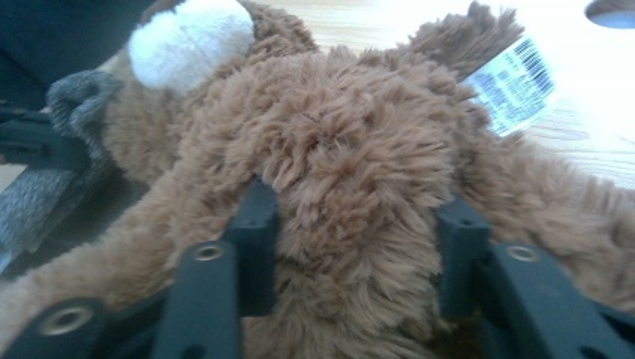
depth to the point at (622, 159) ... 7 inches
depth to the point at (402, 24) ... 12 inches
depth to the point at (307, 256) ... 3 inches
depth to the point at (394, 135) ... 3 inches
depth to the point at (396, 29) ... 12 inches
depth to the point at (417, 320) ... 3 inches
